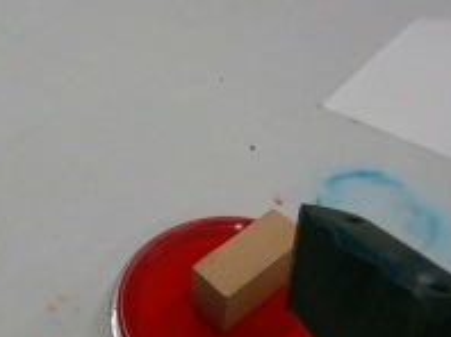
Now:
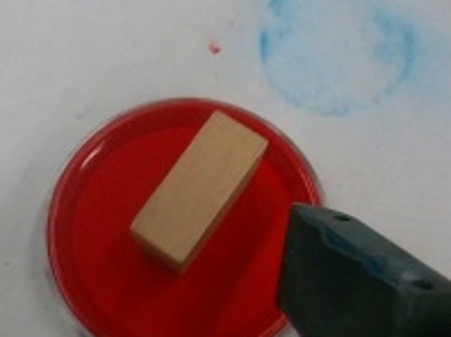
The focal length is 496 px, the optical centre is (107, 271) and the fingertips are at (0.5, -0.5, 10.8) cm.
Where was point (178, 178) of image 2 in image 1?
[236, 244]
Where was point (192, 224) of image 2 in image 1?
[241, 273]
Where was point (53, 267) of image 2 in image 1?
[119, 307]
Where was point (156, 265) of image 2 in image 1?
[204, 322]
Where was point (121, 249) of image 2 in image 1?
[177, 307]
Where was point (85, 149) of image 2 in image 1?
[164, 235]
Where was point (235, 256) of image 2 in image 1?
[274, 329]
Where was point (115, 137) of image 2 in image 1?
[189, 232]
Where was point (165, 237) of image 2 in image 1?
[217, 278]
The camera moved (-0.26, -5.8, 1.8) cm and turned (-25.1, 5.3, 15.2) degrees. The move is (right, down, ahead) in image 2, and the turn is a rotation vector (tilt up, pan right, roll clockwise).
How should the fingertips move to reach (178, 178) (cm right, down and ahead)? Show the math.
In image 1: (236, 244)
Lens distortion: small
With the camera's turn undone = (236, 244) rotated by (25.1, -5.3, -15.2) degrees = (159, -23)
Parallax in y = -23 − 178 = -201 px
Pixels from centre = -23 − 271 = -294 px
Depth = (focal length × move down − pixels from centre × move ahead) / parallax = (496 × (-5.8) − (-294) × 1.8) / (-201) = (-2876.8 − (-529.2)) / (-201) = -2347.6 / (-201) = 11.7 cm
Right of the camera = (x − centre x) × depth / focal length = (178 − 107) × 11.7 / 496 = 1.7 cm
Down from the camera = (y − centre y) × depth / focal length = (178 − 271) × 11.7 / 496 = -2.2 cm
Offset = (right, down, depth) − fingertips = (1.7, -2.2, 11.7) − (0.5, -0.5, 10.8) = (1.2, -1.7, 0.9) cm
Between the fingers? maybe
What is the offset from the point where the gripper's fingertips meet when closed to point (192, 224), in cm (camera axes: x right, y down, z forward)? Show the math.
In image 1: (241, 273)
Lens distortion: small
With the camera's turn undone = (241, 273) rotated by (25.1, -5.3, -15.2) degrees = (170, 12)
Parallax in y = 12 − 224 = -212 px
Pixels from centre = 12 − 271 = -259 px
Depth = (focal length × move down − pixels from centre × move ahead) / parallax = (496 × (-5.8) − (-259) × 1.8) / (-212) = (-2876.8 − (-466.2)) / (-212) = -2410.6 / (-212) = 11.4 cm
Right of the camera = (x − centre x) × depth / focal length = (192 − 107) × 11.4 / 496 = 2.0 cm
Down from the camera = (y − centre y) × depth / focal length = (224 − 271) × 11.4 / 496 = -1.1 cm
Offset = (right, down, depth) − fingertips = (2.0, -1.1, 11.4) − (0.5, -0.5, 10.8) = (1.5, -0.6, 0.6) cm
Between the fingers? maybe
